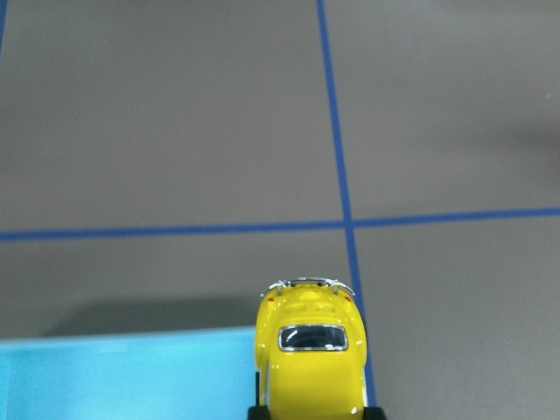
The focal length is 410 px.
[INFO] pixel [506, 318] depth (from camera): 39 centimetres
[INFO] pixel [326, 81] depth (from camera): 44 centimetres
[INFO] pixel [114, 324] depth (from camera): 37 centimetres
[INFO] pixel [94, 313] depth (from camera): 37 centimetres
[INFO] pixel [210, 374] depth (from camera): 36 centimetres
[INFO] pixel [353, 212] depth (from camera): 41 centimetres
